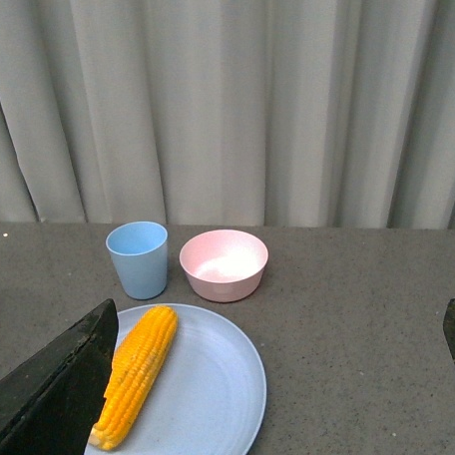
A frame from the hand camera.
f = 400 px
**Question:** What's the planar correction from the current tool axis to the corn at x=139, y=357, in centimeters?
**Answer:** 10.8 cm to the left, 23.9 cm down

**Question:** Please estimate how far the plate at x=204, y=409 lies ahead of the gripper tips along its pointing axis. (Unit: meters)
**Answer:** 0.164 m

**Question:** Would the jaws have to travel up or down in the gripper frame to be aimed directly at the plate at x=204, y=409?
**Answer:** down

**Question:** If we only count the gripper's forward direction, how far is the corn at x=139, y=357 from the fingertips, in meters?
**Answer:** 0.191 m

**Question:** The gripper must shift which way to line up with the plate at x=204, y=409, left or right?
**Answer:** left

